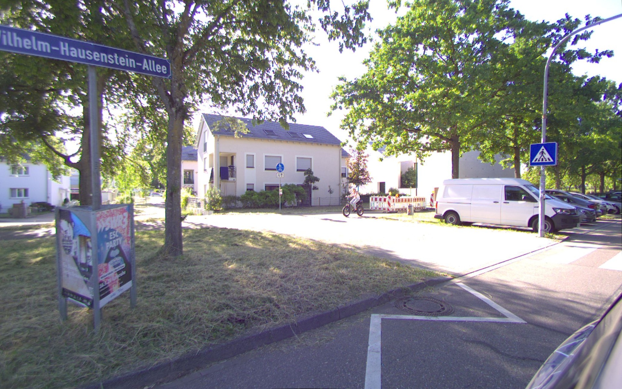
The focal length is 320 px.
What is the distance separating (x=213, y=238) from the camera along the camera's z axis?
9.00 m

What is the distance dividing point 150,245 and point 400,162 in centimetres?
5061

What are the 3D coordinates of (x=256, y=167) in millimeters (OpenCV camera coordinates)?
(-5185, -2264, 32849)

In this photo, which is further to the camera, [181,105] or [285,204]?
[285,204]

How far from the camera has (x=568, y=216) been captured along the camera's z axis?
11203mm

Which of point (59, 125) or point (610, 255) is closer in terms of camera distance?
point (610, 255)

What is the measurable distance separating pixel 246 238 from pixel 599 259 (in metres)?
8.43

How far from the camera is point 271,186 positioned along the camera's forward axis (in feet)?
111

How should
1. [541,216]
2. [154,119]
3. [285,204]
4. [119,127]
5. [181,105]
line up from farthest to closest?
[285,204]
[119,127]
[154,119]
[541,216]
[181,105]

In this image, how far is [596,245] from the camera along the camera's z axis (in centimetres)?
898

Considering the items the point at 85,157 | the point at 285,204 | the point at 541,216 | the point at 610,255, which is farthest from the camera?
the point at 285,204

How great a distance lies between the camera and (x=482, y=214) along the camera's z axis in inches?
531

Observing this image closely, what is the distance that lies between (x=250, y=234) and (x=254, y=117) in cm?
347

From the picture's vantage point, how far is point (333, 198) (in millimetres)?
37288

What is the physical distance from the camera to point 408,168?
175ft

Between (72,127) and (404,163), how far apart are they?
50.4m

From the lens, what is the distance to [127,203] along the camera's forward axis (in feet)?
11.3

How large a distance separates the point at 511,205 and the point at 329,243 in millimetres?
8426

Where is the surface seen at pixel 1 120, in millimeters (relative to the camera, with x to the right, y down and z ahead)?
(-16661, -3693, 17519)

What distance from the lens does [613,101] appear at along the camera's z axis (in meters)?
44.7

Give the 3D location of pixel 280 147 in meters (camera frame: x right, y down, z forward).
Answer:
(-2.86, -4.46, 34.09)

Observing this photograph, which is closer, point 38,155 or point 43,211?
point 38,155

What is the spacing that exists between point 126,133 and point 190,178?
38785 millimetres
